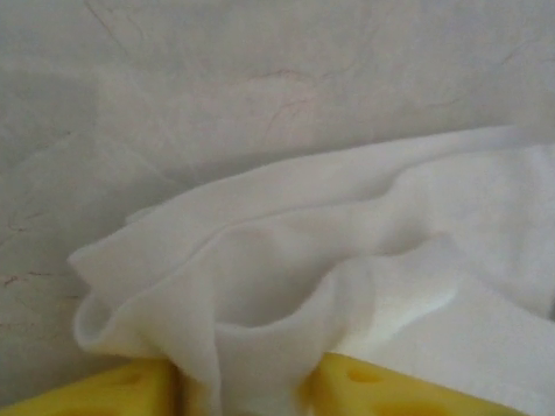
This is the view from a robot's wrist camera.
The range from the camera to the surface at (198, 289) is 3.2 inches.
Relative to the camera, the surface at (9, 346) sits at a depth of 3.0 inches.
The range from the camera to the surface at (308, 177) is 3.8 inches.
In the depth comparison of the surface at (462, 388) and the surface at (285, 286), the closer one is the surface at (285, 286).
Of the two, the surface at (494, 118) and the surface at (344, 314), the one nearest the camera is the surface at (344, 314).
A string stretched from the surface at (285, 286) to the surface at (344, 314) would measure 0.5 inches.
